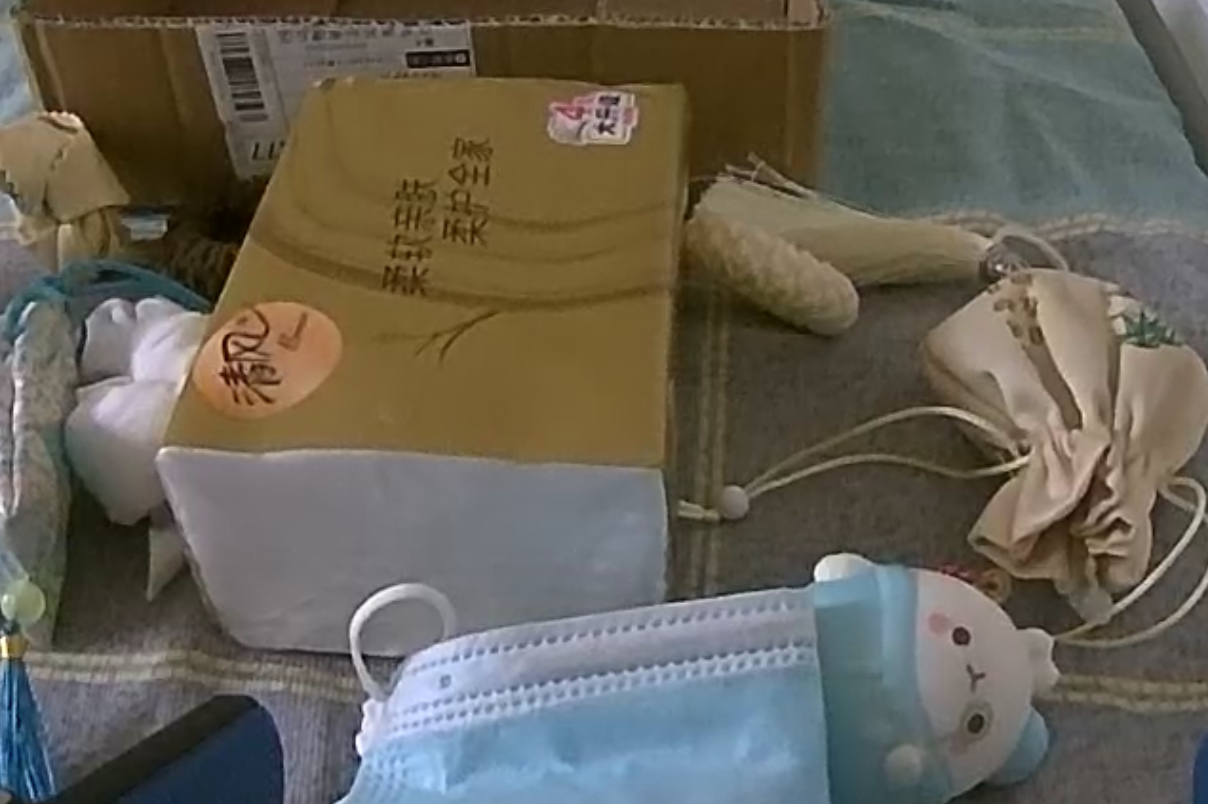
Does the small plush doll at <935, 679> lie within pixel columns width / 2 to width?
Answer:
Yes.
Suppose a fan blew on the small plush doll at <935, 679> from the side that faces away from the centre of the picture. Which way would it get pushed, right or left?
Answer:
Left.
